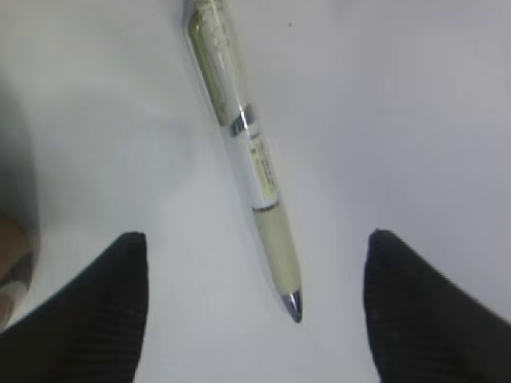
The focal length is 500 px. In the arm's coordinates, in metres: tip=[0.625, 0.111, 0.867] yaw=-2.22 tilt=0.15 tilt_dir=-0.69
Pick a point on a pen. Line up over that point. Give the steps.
Pen: at (209, 28)
Where the gripper would land: (253, 172)
Gap right in the image ≈ -0.018 m
Gap up in the image ≈ 0.055 m
Image right, in the arm's axes = (cos(yaw), sin(yaw)) = (cos(-2.22), sin(-2.22)) = (-0.605, -0.797)
Image up, in the arm's axes = (-sin(yaw), cos(yaw)) = (0.797, -0.605)
Move = gap right · image right + gap up · image up = -0.018 · (-0.605, -0.797) + 0.055 · (0.797, -0.605) = (0.055, -0.019) m
Target = tip + move = (0.625, 0.111) + (0.055, -0.019) = (0.680, 0.092) m
Length of the move = √(0.055² + (-0.019)²) = 0.058 m
Already lined up (within 0.02 m)? 0.058 ≥ 0.02, so no
